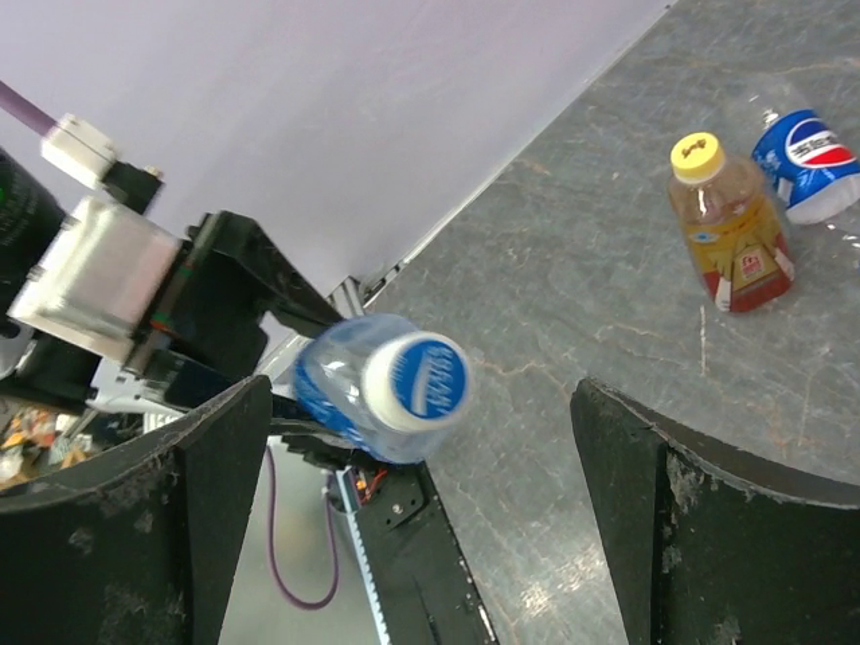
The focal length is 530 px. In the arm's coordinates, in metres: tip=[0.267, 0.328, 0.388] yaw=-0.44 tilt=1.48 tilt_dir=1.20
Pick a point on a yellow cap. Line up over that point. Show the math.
Yellow cap: pixel (696, 155)
Where the gripper would land: (461, 409)
Error right in the image ≈ 0.089 m
Error up in the image ≈ 0.209 m
Image right, in the arm's axes = (cos(yaw), sin(yaw)) = (cos(-0.44), sin(-0.44)) = (0.905, -0.426)
Image up, in the arm's axes = (-sin(yaw), cos(yaw)) = (0.426, 0.905)
Move = error right × image right + error up × image up = 0.089 × (0.905, -0.426) + 0.209 × (0.426, 0.905) = (0.170, 0.151) m
New position = tip + move = (0.267, 0.328) + (0.170, 0.151) = (0.437, 0.479) m
Length of the move = √(0.170² + 0.151²) = 0.227 m
Already lined up (within 0.02 m)? 0.227 ≥ 0.02, so no
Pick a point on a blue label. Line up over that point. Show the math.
Blue label: pixel (798, 153)
Where the gripper would land: (461, 409)
Error right in the image ≈ 0.158 m
Error up in the image ≈ 0.278 m
Image right, in the arm's axes = (cos(yaw), sin(yaw)) = (cos(-0.44), sin(-0.44)) = (0.905, -0.426)
Image up, in the arm's axes = (-sin(yaw), cos(yaw)) = (0.426, 0.905)
Move = error right × image right + error up × image up = 0.158 × (0.905, -0.426) + 0.278 × (0.426, 0.905) = (0.261, 0.184) m
New position = tip + move = (0.267, 0.328) + (0.261, 0.184) = (0.528, 0.512) m
Length of the move = √(0.261² + 0.184²) = 0.319 m
Already lined up (within 0.02 m)? 0.319 ≥ 0.02, so no
